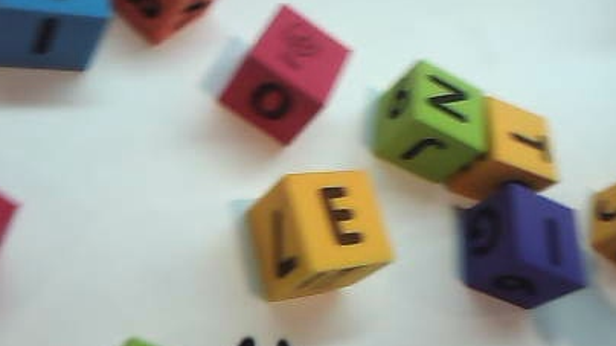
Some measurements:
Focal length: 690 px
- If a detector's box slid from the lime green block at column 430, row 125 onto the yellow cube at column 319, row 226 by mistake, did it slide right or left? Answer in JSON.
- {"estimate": "left"}
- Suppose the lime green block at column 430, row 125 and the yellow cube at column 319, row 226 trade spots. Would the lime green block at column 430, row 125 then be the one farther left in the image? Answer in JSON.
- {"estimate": "yes"}
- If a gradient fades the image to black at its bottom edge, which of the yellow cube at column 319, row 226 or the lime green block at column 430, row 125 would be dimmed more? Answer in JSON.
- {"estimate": "the yellow cube"}
